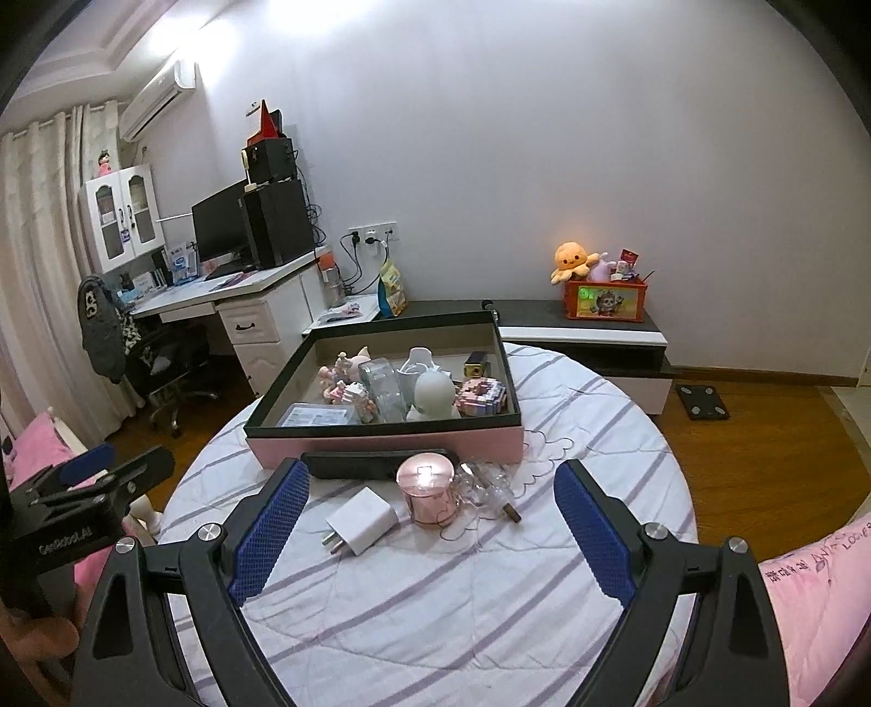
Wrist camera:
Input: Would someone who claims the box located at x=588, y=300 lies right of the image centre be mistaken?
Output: no
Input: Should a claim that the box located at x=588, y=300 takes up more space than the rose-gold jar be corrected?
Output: no
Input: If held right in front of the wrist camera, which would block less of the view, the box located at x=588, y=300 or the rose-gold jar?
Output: the rose-gold jar
